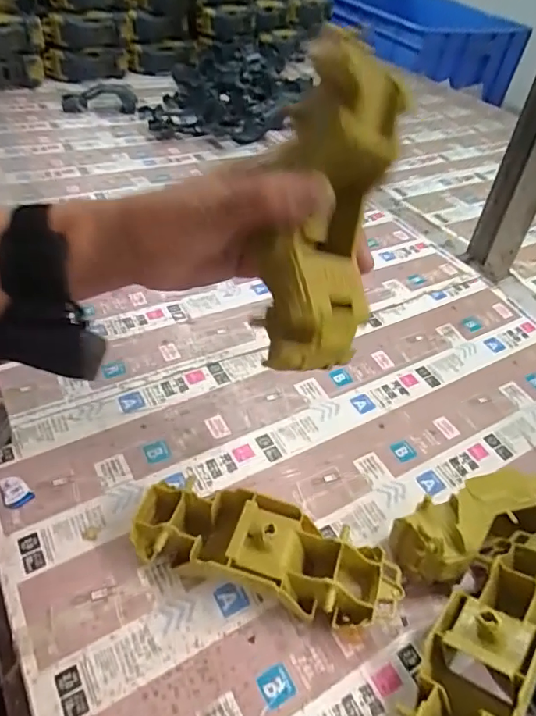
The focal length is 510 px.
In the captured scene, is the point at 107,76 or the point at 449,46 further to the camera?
the point at 449,46

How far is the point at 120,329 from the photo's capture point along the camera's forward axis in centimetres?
53.7

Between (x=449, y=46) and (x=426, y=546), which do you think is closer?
(x=426, y=546)

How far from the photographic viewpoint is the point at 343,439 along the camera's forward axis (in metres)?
0.457

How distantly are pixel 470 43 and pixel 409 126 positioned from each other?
0.700 m

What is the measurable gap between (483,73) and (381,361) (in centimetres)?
154.3

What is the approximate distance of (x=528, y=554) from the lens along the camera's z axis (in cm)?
35.6

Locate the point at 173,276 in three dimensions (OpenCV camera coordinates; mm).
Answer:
(-56, -48, 305)

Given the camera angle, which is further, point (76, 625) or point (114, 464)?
point (114, 464)

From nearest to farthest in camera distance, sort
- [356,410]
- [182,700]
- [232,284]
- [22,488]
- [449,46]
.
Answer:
[182,700], [22,488], [356,410], [232,284], [449,46]

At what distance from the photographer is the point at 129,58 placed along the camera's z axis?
4.098ft

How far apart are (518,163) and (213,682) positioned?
0.597m

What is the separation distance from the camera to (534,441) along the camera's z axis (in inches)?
18.79

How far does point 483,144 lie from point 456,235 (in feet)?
1.502

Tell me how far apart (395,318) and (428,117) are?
2.699ft

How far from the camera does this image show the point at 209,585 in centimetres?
35.8

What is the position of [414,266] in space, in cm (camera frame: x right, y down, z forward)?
(19.5, -12.1, 67.1)

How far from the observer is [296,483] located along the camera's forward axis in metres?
0.421

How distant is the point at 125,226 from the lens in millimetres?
277

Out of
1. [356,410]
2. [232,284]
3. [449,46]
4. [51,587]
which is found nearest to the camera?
[51,587]

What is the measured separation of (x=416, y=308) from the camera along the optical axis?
0.602 metres

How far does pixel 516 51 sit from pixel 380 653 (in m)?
1.891

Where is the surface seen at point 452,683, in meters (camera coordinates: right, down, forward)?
(0.111, 0.195, 0.306)
